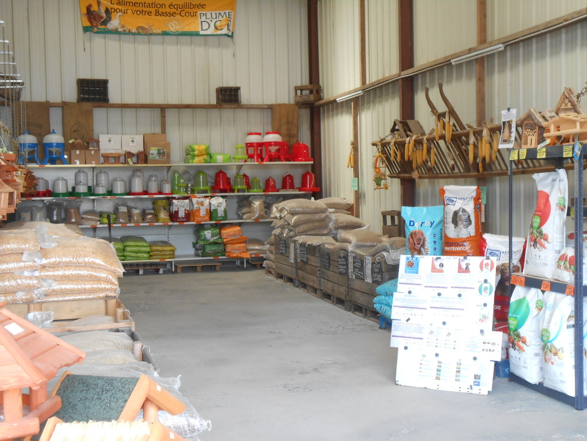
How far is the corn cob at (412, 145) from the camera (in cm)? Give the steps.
Edges: (413, 135), (410, 159)
True size ~ 30.3 cm
Apparent size = sqrt((413 - 410)**2 + (159 - 135)**2) = 24 px
Focal length ~ 830 px
Depth = focal length * true size / apparent size = 830 * 30.3 / 24 = 1047.9 cm
